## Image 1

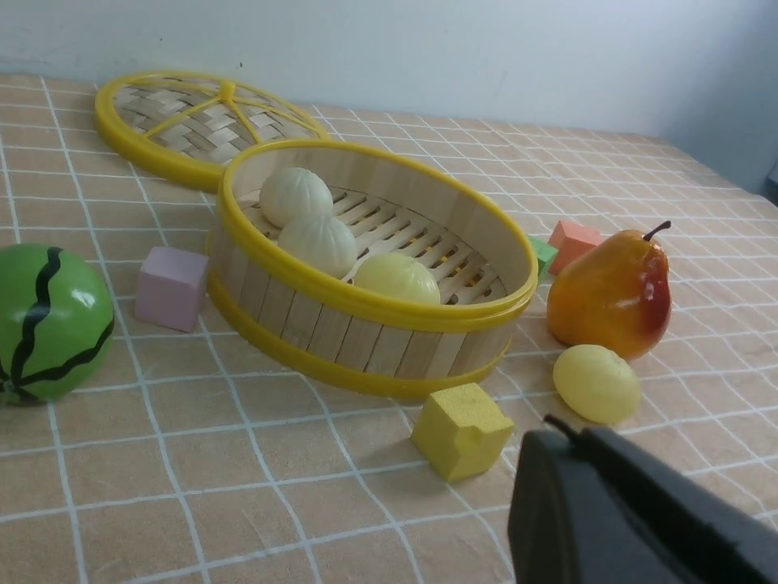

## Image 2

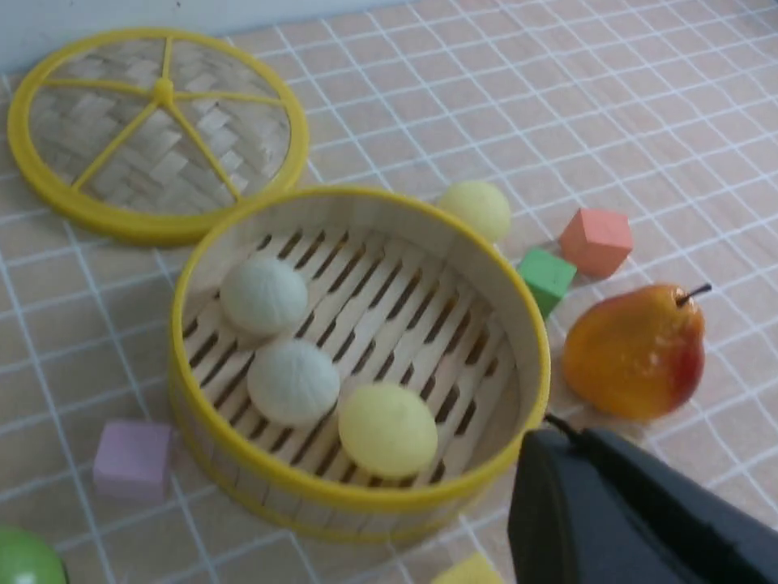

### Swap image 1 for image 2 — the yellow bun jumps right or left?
Left

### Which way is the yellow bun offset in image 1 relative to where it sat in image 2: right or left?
Right

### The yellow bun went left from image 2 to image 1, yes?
No

